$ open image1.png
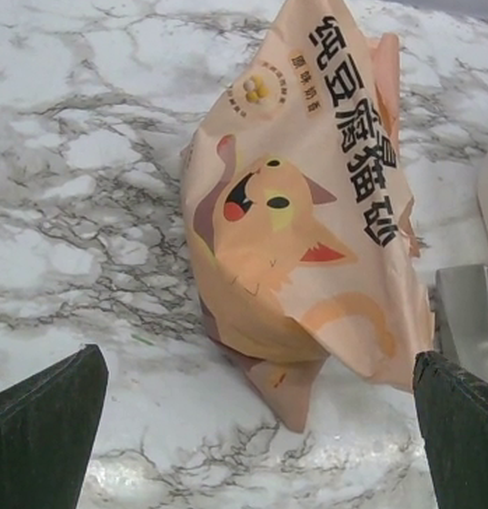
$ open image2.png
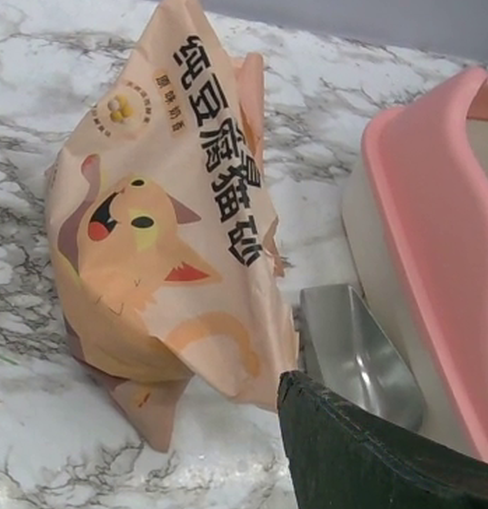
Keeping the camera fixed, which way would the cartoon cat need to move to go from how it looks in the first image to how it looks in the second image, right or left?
left
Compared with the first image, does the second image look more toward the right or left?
right
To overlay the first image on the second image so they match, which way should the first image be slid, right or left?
left
